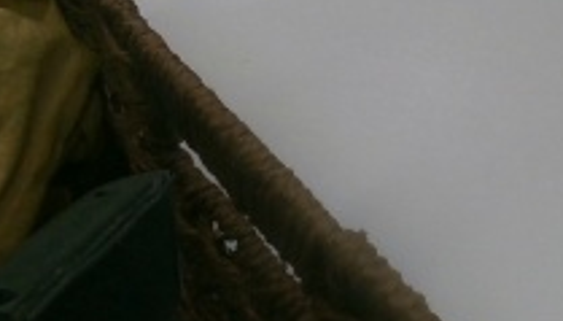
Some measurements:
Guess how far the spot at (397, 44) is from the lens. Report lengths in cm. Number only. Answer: 31.7
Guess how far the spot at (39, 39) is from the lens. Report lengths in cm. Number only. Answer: 20.1
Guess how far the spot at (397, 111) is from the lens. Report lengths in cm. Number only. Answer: 28.7
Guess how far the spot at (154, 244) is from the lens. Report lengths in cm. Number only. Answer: 8.8
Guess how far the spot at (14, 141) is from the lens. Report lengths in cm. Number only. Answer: 19.8
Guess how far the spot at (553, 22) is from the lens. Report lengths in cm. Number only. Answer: 32.0
